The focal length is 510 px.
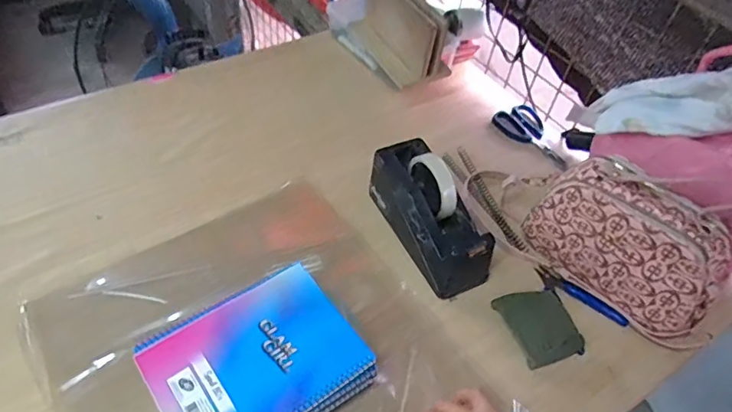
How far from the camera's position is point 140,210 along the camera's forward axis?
0.736 m

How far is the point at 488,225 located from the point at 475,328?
164 mm

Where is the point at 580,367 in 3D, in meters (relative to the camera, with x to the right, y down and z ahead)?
(0.259, 0.195, 0.617)

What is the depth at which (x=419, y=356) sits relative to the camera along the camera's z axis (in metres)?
0.610

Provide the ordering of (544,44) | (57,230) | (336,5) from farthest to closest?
(336,5) > (544,44) > (57,230)

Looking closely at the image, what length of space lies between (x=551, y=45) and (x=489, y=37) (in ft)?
0.471

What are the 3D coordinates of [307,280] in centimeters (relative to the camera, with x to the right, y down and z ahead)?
(-6.8, 8.6, 59.1)

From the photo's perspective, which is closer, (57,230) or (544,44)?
(57,230)

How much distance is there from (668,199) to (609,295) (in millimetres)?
145

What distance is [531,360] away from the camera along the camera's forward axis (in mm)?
594

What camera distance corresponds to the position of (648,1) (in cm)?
73.8

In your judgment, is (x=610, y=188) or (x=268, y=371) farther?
(x=610, y=188)

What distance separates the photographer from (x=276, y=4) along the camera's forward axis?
172.9cm

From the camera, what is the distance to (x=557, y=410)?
568 mm

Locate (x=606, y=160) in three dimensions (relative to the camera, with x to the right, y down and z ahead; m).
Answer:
(0.300, -0.057, 0.637)

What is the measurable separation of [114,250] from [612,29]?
31.84 inches

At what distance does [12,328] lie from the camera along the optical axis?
23.24 inches

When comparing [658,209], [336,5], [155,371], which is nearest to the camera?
[155,371]

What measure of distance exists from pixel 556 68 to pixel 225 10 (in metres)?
1.756

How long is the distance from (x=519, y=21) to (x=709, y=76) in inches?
14.97

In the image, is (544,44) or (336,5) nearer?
(544,44)

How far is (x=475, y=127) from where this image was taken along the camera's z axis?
88.9 cm

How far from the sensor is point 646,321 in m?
0.648
